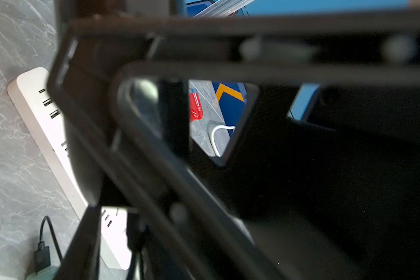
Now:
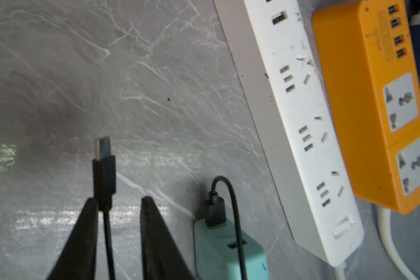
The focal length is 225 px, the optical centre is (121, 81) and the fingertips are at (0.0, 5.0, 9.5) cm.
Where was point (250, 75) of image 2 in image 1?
[47, 152]
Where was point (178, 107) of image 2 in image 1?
out of view
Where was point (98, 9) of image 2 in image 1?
out of view
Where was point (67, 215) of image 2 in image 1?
out of view
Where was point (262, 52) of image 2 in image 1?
[47, 136]
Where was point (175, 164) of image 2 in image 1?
out of view
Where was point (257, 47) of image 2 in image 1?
[44, 133]
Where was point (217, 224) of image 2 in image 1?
[43, 268]
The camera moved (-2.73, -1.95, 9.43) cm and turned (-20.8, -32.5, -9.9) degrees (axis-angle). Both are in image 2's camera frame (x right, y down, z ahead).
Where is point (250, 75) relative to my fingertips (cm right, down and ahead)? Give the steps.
In image 1: (47, 152)
Lens distortion: small
Corrected for the turn = (47, 152) rotated by (20.8, 32.5, 9.9) degrees = (176, 64)
Shift in x = 176 - 250 = -74 px
Pixels from centre = 176 - 121 = 55 px
Depth = (focal length * move right - pixels from centre * move ahead) / shift = (225 * (-2.73) - 55 * 9.43) / (-74) = (-614.25 - 518.65) / (-74) = -1132.9 / (-74) = 15.3 cm
Right of the camera = (x - centre x) * depth / focal length = (250 - 121) * 15.3 / 225 = 8.8 cm
Down from the camera = (y - centre y) * depth / focal length = (75 - 81) * 15.3 / 225 = -0.4 cm
Offset = (right, down, depth) - fingertips = (8.8, -0.4, 15.3) - (0.0, 5.0, 9.5) = (8.8, -5.4, 5.8) cm
Between the fingers? no
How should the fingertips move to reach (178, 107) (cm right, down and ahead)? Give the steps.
In image 1: out of view, so can't triangulate
Depth by eye ≈ 15.4 cm
Right of the camera = (x - centre x) * depth / focal length = (178 - 121) * 15.4 / 225 = 3.9 cm
Down from the camera = (y - centre y) * depth / focal length = (107 - 81) * 15.4 / 225 = 1.8 cm
Offset = (right, down, depth) - fingertips = (3.9, 1.8, 15.4) - (0.0, 5.0, 9.5) = (3.9, -3.2, 5.9) cm
Between the fingers? no
